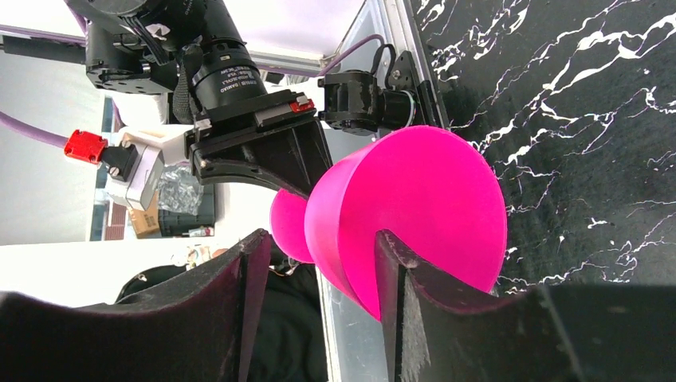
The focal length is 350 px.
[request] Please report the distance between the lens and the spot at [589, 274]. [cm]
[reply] 30.2
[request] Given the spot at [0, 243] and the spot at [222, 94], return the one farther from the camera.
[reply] spot at [0, 243]
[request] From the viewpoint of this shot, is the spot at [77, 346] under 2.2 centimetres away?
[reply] No
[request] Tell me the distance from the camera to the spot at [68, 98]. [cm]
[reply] 253.3
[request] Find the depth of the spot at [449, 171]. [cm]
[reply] 16.8
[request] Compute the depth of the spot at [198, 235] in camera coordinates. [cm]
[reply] 227.2
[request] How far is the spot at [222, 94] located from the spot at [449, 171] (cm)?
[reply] 17.9
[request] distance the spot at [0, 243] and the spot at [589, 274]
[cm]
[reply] 298.9
